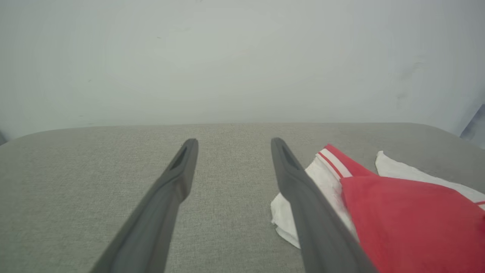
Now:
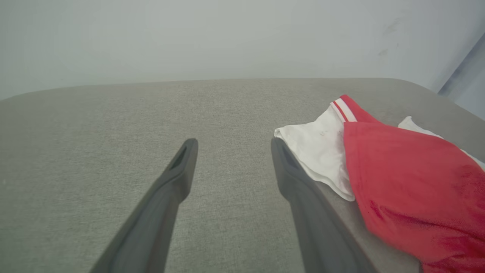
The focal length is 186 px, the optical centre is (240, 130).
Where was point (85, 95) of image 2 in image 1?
[100, 139]
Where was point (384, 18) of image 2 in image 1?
[400, 62]
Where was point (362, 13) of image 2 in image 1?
[378, 58]
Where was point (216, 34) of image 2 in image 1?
[233, 78]
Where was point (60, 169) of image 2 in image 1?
[61, 232]
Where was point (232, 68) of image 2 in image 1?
[248, 110]
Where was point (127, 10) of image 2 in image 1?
[150, 55]
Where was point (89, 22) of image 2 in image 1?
[113, 66]
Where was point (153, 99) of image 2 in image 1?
[168, 146]
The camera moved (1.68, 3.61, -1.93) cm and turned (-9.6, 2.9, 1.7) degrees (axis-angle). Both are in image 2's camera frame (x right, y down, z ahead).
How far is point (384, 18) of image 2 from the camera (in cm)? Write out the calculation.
Match in image 1: (400, 62)
Lens distortion: too large to triangulate
Depth by eye ≈ 60.9 cm
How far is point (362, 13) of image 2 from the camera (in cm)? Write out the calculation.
Match in image 1: (378, 58)
Lens distortion: too large to triangulate
Depth by eye ≈ 58.5 cm
